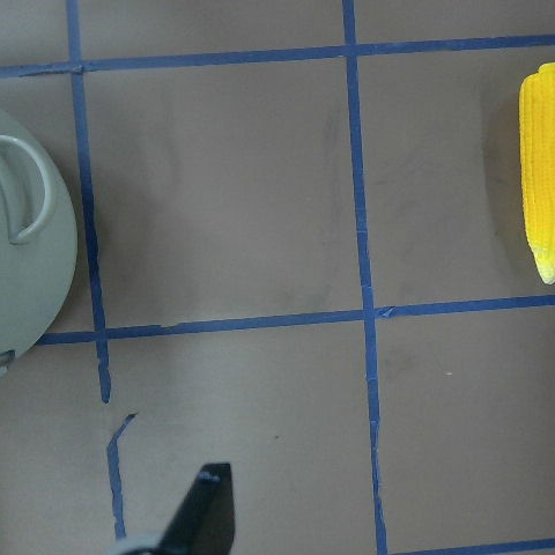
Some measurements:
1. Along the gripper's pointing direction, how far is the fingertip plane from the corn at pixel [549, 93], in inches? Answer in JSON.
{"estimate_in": 12.0}
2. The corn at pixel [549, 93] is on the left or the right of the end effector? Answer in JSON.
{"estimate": "right"}
